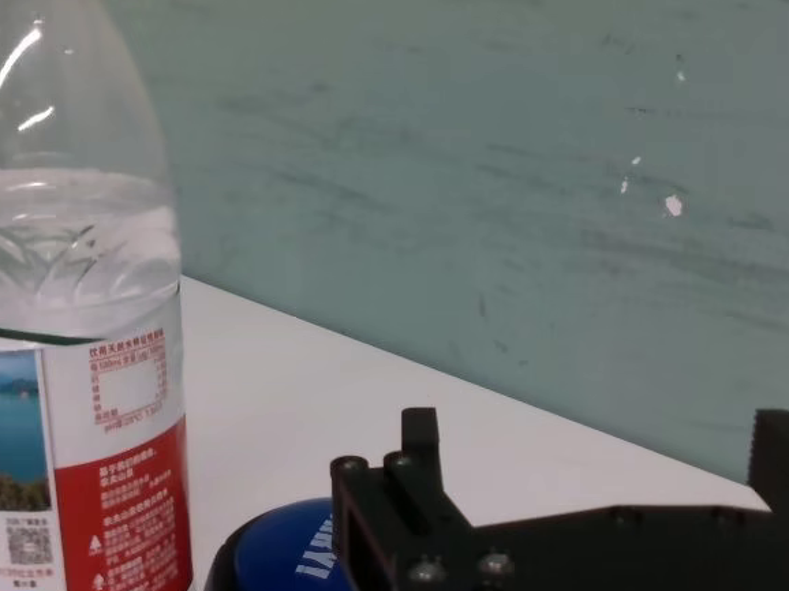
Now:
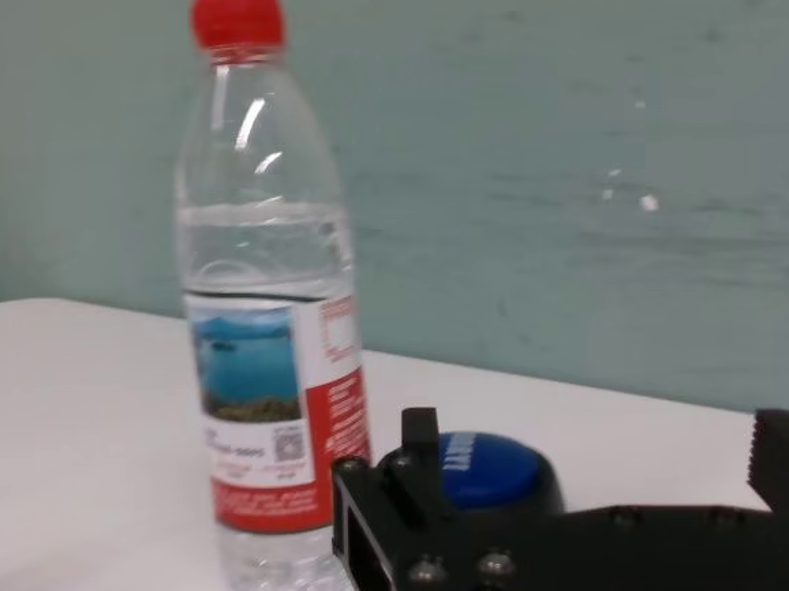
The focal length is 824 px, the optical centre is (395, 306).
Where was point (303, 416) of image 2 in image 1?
[52, 507]
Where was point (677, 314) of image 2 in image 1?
[690, 354]
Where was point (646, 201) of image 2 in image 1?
[670, 203]
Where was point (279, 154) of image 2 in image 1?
[49, 112]
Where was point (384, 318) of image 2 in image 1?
[354, 295]
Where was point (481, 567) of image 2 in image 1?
on the gripper
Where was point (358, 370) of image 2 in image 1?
[164, 436]
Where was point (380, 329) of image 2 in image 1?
[348, 306]
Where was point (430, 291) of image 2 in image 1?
[406, 272]
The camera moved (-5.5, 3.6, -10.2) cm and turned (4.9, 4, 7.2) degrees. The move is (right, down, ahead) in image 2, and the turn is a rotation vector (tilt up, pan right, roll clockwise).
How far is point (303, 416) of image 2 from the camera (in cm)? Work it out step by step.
Same point in image 1: (52, 507)
Lens distortion: small
Without the rotation = (52, 507) rotated by (-4.9, -4, -7.2) degrees = (6, 639)
Shift in x = 6 - 303 = -297 px
Pixels from centre = 6 - 395 = -389 px
Depth = (focal length * move right - pixels from centre * move ahead) / shift = (824 * (-5.5) - (-389) * (-10.2)) / (-297) = (-4532 - 3967.8) / (-297) = -8499.8 / (-297) = 28.6 cm
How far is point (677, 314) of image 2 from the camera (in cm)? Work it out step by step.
Same point in image 1: (690, 354)
Lens distortion: small
Without the rotation = (690, 354) rotated by (-4.9, -4, -7.2) degrees = (636, 390)
Shift in y = 390 - 314 = 76 px
Pixels from centre = 390 - 306 = 84 px
Depth = (focal length * move down - pixels from centre * move ahead) / shift = (824 * 3.6 - 84 * (-10.2)) / 76 = (2966.4 - (-856.8)) / 76 = 3823.2 / 76 = 50.3 cm
